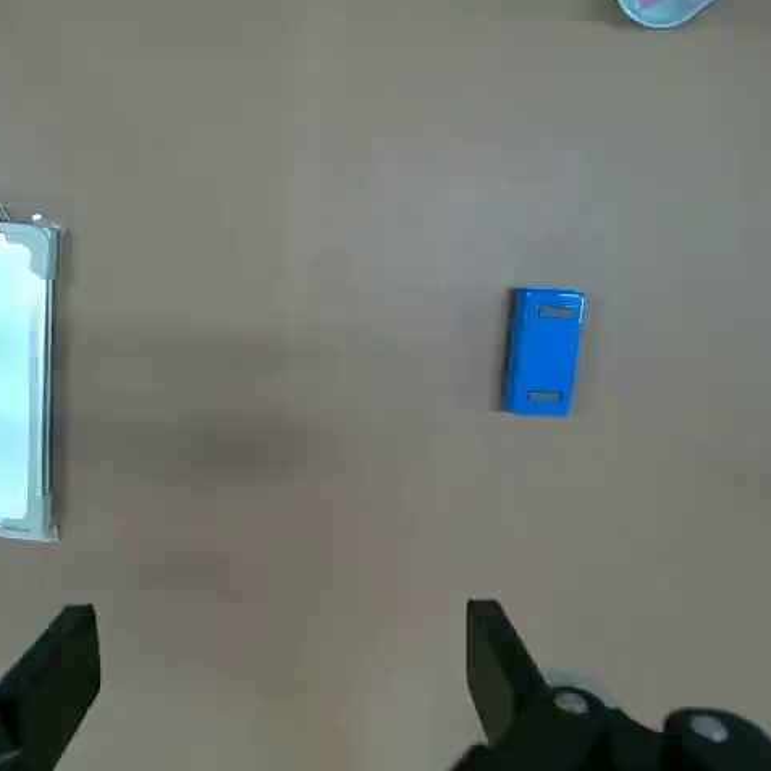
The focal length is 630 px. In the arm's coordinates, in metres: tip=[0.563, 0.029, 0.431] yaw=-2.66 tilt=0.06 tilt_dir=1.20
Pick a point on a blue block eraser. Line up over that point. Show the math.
Blue block eraser: at (548, 314)
Going straight down, the gripper lands at: (335, 374)
Offset right in the image ≈ 0.180 m
Offset up in the image ≈ 0.055 m
Image right, in the arm's axes = (cos(yaw), sin(yaw)) = (cos(-2.66), sin(-2.66)) = (-0.886, -0.463)
Image up, in the arm's axes = (-sin(yaw), cos(yaw)) = (0.463, -0.886)
Move = offset right × image right + offset up × image up = 0.180 × (-0.886, -0.463) + 0.055 × (0.463, -0.886) = (-0.134, -0.132) m
Target = tip + move = (0.563, 0.029) + (-0.134, -0.132) = (0.429, -0.103) m
Distance to move = √((-0.134)² + (-0.132)²) = 0.188 m
Lined up already (within 0.02 m)? 0.188 ≥ 0.02, so no
